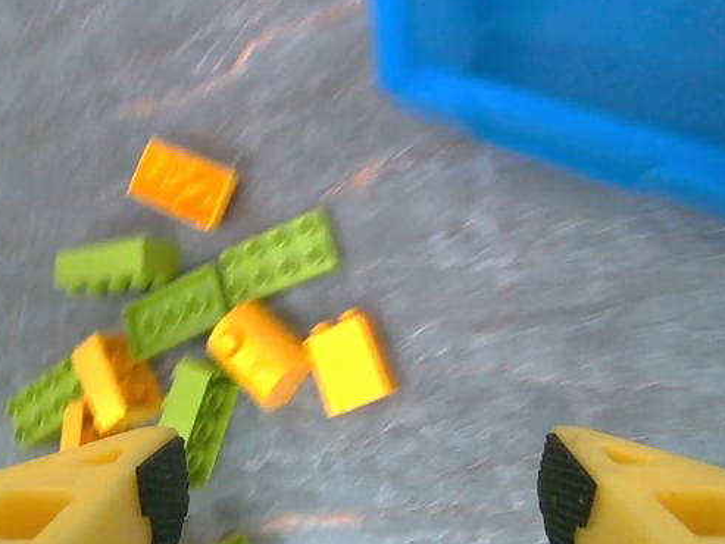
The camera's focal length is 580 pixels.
Prompt: Is the blue bin at (546, 131) more in the foreground than the spot at (333, 125)? (yes/no)
Response: Yes.

Prompt: Could you check if the spot at (186, 38) is closer to the camera than 0.7 meters? (yes/no)
Response: Yes.

Prompt: How far do you reckon the spot at (186, 38) is from the blue bin at (546, 131)? A rough figure will do.
Response: ~0.25 meters.

Prompt: Estimate depth: the spot at (83, 149). A rough figure will do.
Response: ~0.38 meters.

